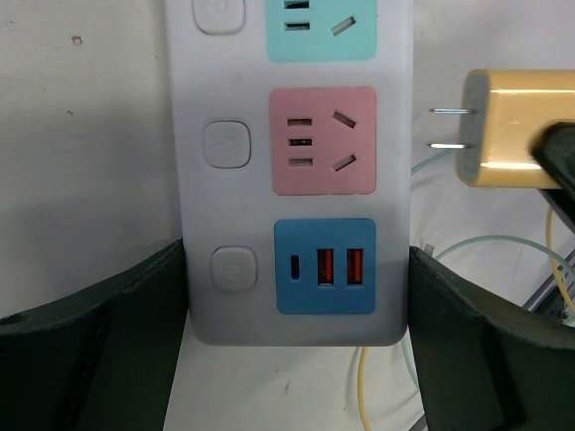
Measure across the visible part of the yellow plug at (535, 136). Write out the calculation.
True span ≈ 3.9 cm
Edges: (535, 187), (536, 70)
Span in pixels = √((536 - 535)² + (187 - 70)²) = 117 px
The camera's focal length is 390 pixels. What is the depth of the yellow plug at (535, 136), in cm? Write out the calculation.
Depth = focal length · true span / span in pixels = 390 · 3.9 / 117 = 13.0 cm
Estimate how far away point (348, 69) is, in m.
0.125
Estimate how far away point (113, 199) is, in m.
0.135
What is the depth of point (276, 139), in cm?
12.8
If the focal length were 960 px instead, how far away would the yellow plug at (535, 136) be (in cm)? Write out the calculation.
Depth = focal length · true span / span in pixels = 960 · 3.9 / 117 = 32.0 cm
